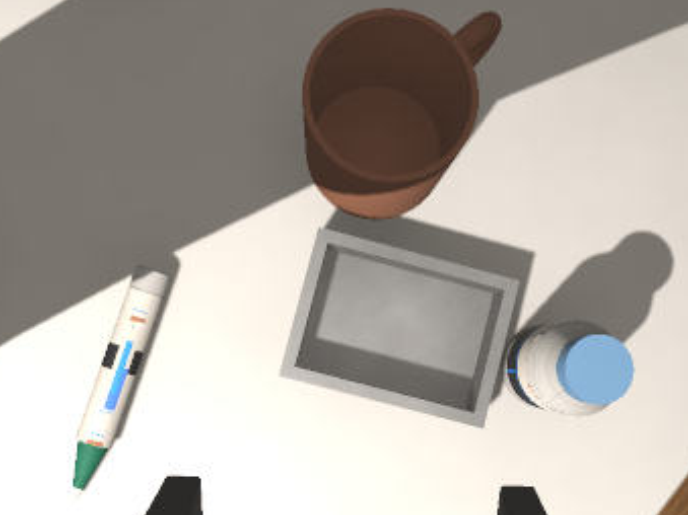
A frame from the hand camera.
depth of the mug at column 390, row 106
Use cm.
Depth: 44.2 cm.
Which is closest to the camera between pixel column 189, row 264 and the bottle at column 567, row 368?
The bottle at column 567, row 368 is closer.
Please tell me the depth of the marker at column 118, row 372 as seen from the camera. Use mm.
I'd say 407 mm.
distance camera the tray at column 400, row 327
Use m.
Estimated at 0.429 m.
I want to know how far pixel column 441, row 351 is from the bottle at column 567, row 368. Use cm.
Straight line: 9.8 cm.
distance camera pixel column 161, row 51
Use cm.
It's about 44.6 cm away.
